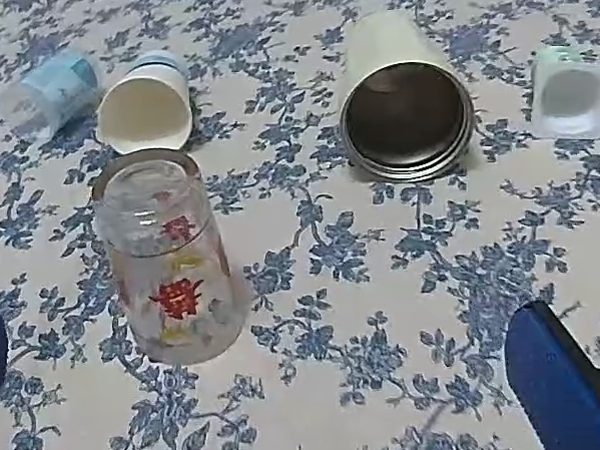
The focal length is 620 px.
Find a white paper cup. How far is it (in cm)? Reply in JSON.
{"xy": [148, 104], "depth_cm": 46.6}
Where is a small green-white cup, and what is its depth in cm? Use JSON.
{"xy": [566, 94], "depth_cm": 42.7}
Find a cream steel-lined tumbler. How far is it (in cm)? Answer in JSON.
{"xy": [401, 97], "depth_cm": 43.0}
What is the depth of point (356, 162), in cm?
42.2
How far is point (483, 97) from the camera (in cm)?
49.7
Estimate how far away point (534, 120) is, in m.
0.440
